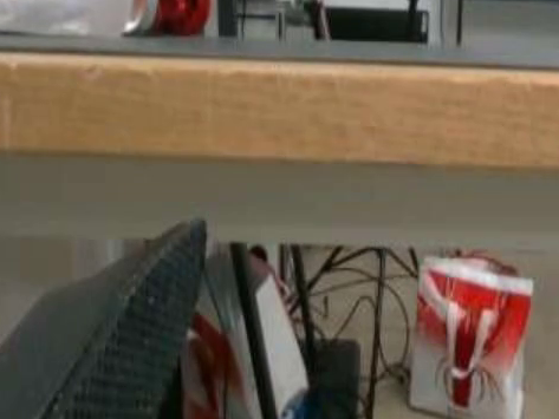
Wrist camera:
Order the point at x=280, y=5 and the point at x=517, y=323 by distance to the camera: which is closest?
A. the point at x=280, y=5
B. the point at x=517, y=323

B. the point at x=517, y=323

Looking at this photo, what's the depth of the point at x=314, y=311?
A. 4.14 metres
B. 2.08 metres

B. 2.08 metres

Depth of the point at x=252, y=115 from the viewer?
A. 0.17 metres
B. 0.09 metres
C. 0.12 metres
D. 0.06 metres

A. 0.17 metres

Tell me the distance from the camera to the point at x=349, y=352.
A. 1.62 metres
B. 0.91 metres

A. 1.62 metres

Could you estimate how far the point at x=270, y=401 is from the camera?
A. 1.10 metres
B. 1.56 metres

A. 1.10 metres

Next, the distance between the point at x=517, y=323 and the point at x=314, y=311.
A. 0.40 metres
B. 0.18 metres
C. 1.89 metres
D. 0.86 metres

D. 0.86 metres

